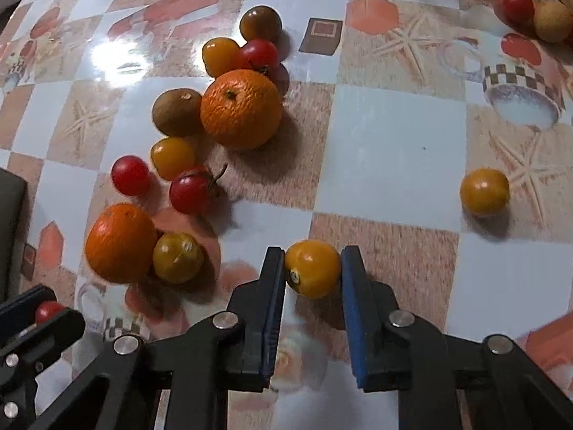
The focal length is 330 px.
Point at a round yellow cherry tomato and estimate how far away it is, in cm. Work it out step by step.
Pixel: (312, 268)
Opposite edges: (309, 239), (317, 300)
Apparent size = sqrt((317 - 309)^2 + (300 - 239)^2) = 62 px
Physical size: about 2.2 cm
Depth = focal length * physical size / apparent size = 330 * 2.2 / 62 = 11.7 cm
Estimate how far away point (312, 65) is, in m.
0.163
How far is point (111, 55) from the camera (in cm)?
19.2
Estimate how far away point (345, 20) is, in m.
0.168
